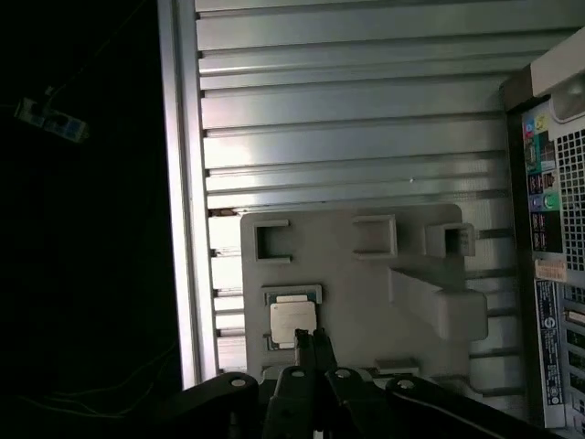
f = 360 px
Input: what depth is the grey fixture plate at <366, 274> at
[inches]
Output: Somewhere near 13.9 in.
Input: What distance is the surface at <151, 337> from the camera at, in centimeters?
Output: Roughly 119.2 cm from the viewpoint.
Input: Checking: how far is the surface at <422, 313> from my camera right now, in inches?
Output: I'd say 10.2 in.
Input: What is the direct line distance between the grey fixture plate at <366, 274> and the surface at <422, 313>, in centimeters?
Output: roughly 9.8 cm
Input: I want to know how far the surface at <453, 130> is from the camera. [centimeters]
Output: It's roughly 36.0 cm from the lens.
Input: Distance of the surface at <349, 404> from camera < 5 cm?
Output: no
